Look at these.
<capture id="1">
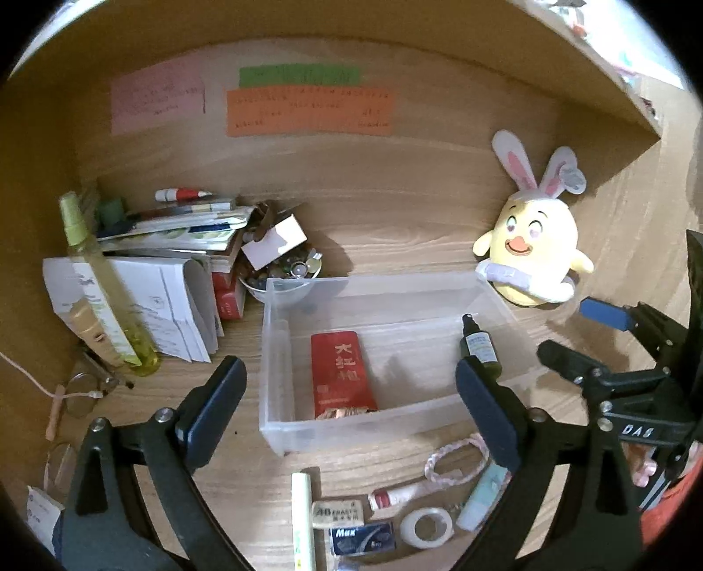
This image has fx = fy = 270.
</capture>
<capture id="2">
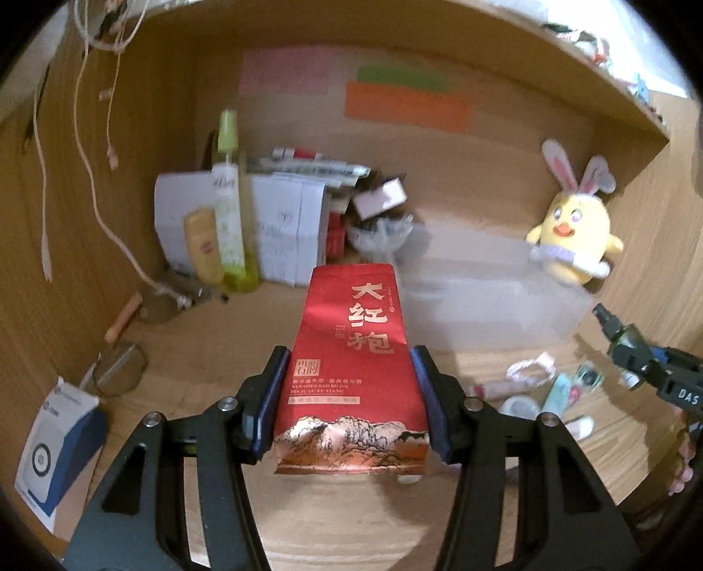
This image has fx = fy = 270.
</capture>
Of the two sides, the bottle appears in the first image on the right.
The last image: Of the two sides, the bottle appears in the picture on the left.
